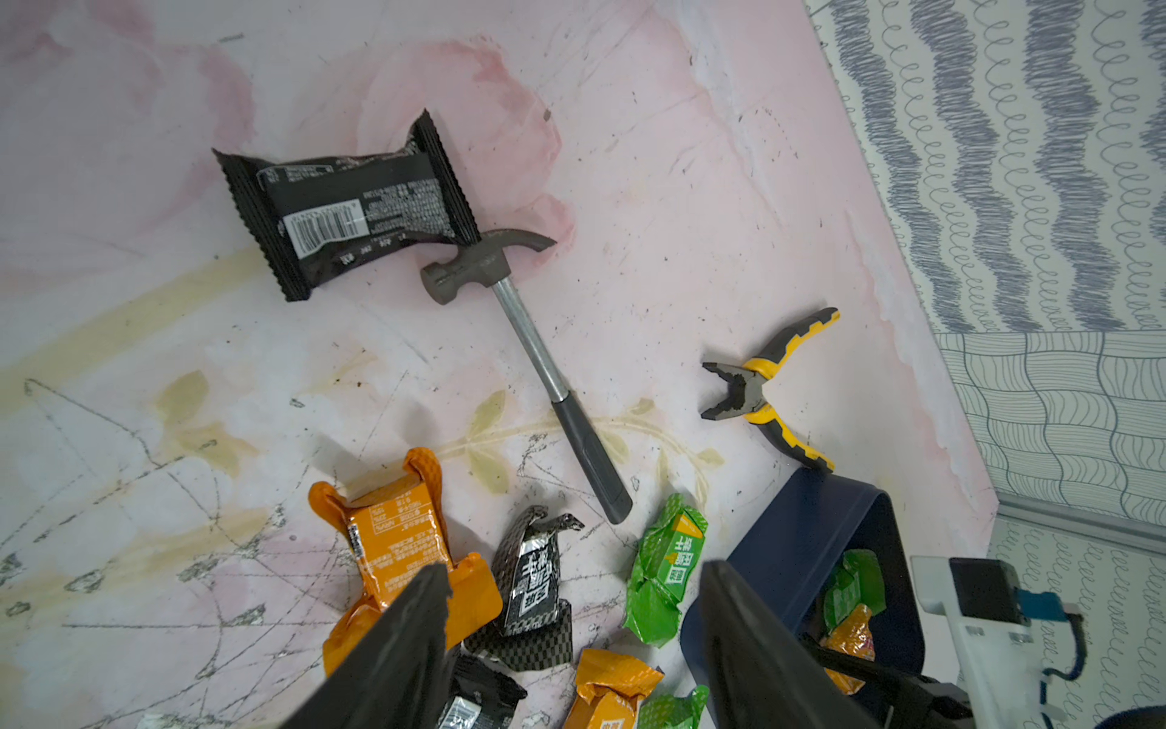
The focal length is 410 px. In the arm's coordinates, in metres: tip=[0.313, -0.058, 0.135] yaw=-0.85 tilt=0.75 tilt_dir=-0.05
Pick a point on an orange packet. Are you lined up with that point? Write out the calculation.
Orange packet: at (617, 679)
Going straight down, the gripper lands at: (440, 477)
Error right in the picture: about 0.095 m
Error up in the picture: about -0.115 m
Picture right, in the arm's axes = (cos(yaw), sin(yaw)) = (cos(-0.85), sin(-0.85)) = (0.660, -0.751)
Picture up, in the arm's axes = (-sin(yaw), cos(yaw)) = (0.751, 0.660)
Move = error right * picture right + error up * picture up = 0.095 * (0.660, -0.751) + (-0.115) * (0.751, 0.660) = (-0.024, -0.147) m
Target = tip + move = (0.313, -0.058) + (-0.024, -0.147) = (0.289, -0.205) m
Distance to move = sqrt((-0.024)^2 + (-0.147)^2) = 0.149 m
Lined up (within 0.02 m)? 0.149 >= 0.02, so no
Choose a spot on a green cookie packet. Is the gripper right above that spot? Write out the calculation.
Green cookie packet: at (670, 545)
Going straight down, the gripper lands at: (440, 477)
Error right in the picture: about 0.131 m
Error up in the picture: about -0.051 m
Picture right, in the arm's axes = (cos(yaw), sin(yaw)) = (cos(-0.85), sin(-0.85)) = (0.660, -0.751)
Picture up, in the arm's axes = (-sin(yaw), cos(yaw)) = (0.751, 0.660)
Move = error right * picture right + error up * picture up = 0.131 * (0.660, -0.751) + (-0.051) * (0.751, 0.660) = (0.048, -0.132) m
Target = tip + move = (0.313, -0.058) + (0.048, -0.132) = (0.361, -0.190) m
Distance to move = sqrt(0.048^2 + (-0.132)^2) = 0.140 m
Lined up (within 0.02 m)? 0.140 >= 0.02, so no
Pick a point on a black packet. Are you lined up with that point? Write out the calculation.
Black packet: at (330, 214)
Going straight down, the gripper lands at: (440, 477)
Error right in the picture: about -0.048 m
Error up in the picture: about 0.100 m
Picture right, in the arm's axes = (cos(yaw), sin(yaw)) = (cos(-0.85), sin(-0.85)) = (0.660, -0.751)
Picture up, in the arm's axes = (-sin(yaw), cos(yaw)) = (0.751, 0.660)
Move = error right * picture right + error up * picture up = -0.048 * (0.660, -0.751) + 0.100 * (0.751, 0.660) = (0.043, 0.102) m
Target = tip + move = (0.313, -0.058) + (0.043, 0.102) = (0.356, 0.044) m
Distance to move = sqrt(0.043^2 + 0.102^2) = 0.111 m
Lined up (within 0.02 m)? 0.111 >= 0.02, so no
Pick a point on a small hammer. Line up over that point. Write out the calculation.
Small hammer: at (480, 264)
Going straight down, the gripper lands at: (440, 477)
Error right in the picture: about 0.011 m
Error up in the picture: about 0.093 m
Picture right, in the arm's axes = (cos(yaw), sin(yaw)) = (cos(-0.85), sin(-0.85)) = (0.660, -0.751)
Picture up, in the arm's axes = (-sin(yaw), cos(yaw)) = (0.751, 0.660)
Move = error right * picture right + error up * picture up = 0.011 * (0.660, -0.751) + 0.093 * (0.751, 0.660) = (0.077, 0.053) m
Target = tip + move = (0.313, -0.058) + (0.077, 0.053) = (0.390, -0.005) m
Distance to move = sqrt(0.077^2 + 0.053^2) = 0.093 m
Lined up already (within 0.02 m)? 0.093 >= 0.02, so no
